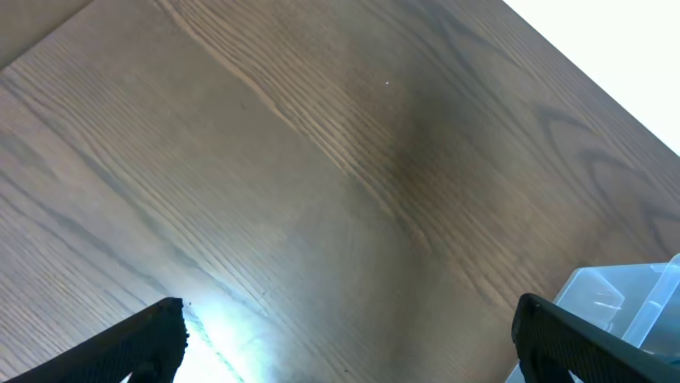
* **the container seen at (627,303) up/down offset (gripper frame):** 0.183m down
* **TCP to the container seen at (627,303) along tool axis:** 0.193m
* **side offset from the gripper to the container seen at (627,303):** 0.292m to the right
